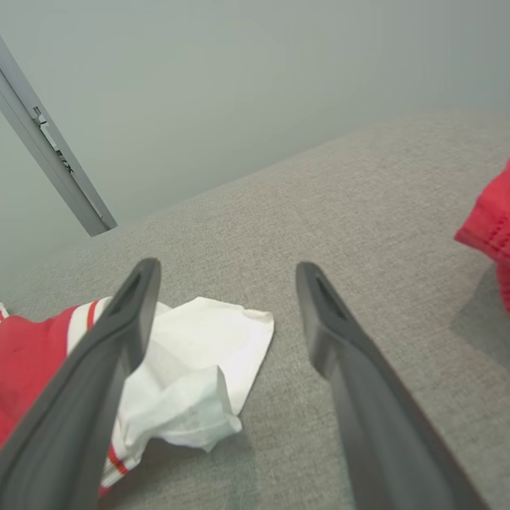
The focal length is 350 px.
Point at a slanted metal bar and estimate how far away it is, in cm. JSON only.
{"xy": [20, 120], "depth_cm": 60.0}
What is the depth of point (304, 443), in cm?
15.2
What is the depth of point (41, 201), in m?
0.678
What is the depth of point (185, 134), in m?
0.651
